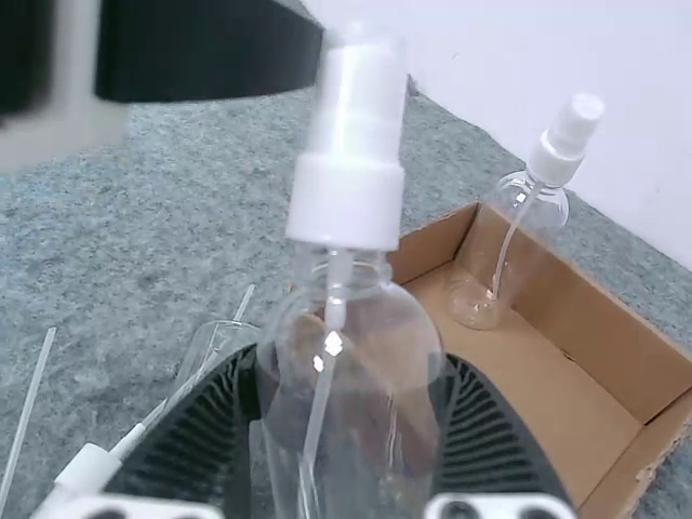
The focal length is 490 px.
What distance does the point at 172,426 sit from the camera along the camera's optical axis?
0.322ft

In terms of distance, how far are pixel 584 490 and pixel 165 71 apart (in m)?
0.254

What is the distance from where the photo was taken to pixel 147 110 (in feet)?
1.203

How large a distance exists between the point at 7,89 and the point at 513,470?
0.098m

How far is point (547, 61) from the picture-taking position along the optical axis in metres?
0.436

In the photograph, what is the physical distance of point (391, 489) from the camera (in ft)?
0.376

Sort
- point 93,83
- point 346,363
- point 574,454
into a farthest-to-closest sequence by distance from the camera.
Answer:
point 574,454 > point 346,363 > point 93,83

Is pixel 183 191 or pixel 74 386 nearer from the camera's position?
pixel 74 386

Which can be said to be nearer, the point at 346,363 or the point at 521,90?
the point at 346,363

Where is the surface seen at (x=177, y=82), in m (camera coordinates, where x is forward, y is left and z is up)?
(0.082, 0.030, 0.030)

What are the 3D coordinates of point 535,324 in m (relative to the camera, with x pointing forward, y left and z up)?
(0.299, -0.110, -0.040)

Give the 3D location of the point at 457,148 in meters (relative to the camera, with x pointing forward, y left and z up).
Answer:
(0.448, -0.094, 0.103)

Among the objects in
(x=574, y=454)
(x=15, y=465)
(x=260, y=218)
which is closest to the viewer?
(x=15, y=465)

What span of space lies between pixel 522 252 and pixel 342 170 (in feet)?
0.624

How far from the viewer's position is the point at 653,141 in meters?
0.397

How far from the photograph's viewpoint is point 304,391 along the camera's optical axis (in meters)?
0.112

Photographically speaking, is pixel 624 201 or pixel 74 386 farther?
pixel 624 201

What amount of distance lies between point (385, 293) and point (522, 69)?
1.352ft

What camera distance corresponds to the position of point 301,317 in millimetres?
114

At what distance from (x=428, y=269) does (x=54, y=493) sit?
0.732ft

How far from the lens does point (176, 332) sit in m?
0.247

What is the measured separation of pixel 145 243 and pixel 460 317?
18.8 centimetres

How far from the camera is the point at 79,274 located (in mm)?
259
